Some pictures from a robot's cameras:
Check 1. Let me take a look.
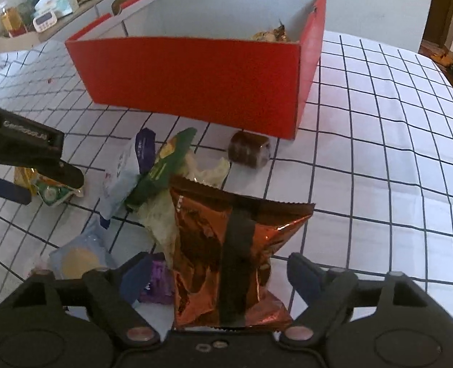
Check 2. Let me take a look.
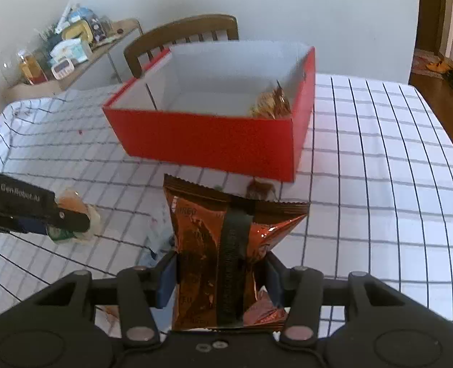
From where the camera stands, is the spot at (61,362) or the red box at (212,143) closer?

The spot at (61,362).

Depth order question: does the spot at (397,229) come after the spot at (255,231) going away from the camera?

Yes.

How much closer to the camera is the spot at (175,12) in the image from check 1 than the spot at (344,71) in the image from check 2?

28.1 inches.

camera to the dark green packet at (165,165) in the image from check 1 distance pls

Around 7.0 inches.

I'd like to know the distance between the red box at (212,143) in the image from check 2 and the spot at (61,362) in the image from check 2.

Around 11.9 inches.

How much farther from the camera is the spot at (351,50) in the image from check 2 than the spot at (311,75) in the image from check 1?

28.3 inches.

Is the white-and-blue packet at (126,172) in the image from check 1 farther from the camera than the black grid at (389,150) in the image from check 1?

No.

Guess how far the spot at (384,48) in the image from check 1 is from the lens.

Around 14.6 inches.

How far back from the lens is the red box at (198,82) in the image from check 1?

Around 9.3 inches.

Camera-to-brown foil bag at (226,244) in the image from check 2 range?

Around 4.8 inches.

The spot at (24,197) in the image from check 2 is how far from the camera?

Around 5.5 inches.

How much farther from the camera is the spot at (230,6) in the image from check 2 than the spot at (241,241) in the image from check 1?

33.4 inches.

